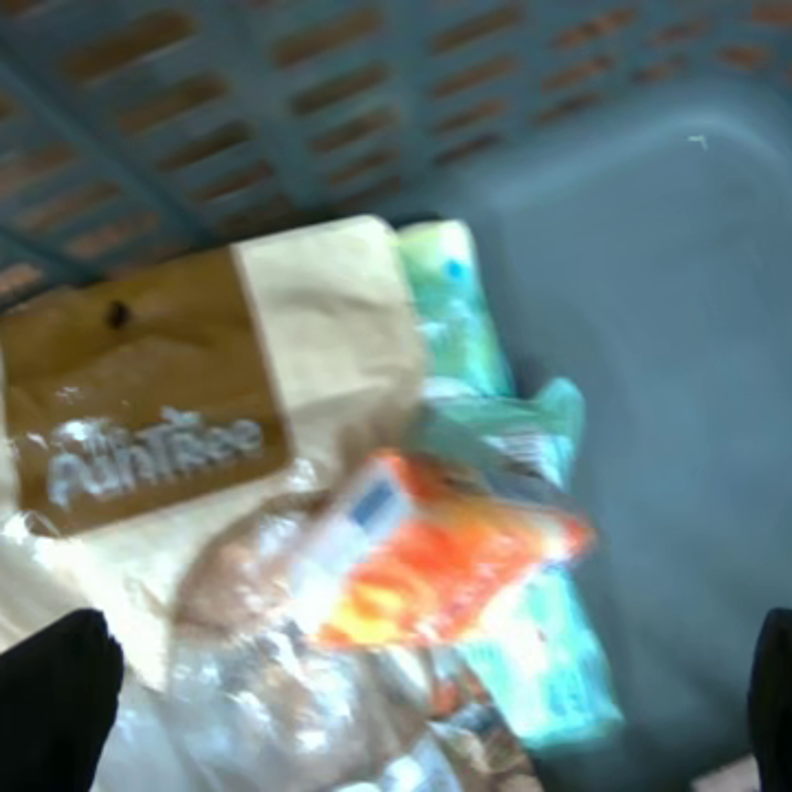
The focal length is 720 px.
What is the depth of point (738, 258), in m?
0.27
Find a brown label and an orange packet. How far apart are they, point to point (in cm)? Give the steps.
Brown label: pixel (144, 416), depth ≈ 19.9 cm
Orange packet: pixel (436, 531), depth ≈ 18.2 cm
Offset in the image plane ≈ 8.6 cm
Depth offset = 19.9 - 18.2 = 1.7 cm
Distance = √(offset in the image plane² + depth offset²) = √(8.6² + 1.7²) = 8.8 cm
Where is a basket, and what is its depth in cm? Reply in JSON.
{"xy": [775, 185], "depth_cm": 26.6}
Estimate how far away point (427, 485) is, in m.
0.18
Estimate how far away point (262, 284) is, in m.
0.20
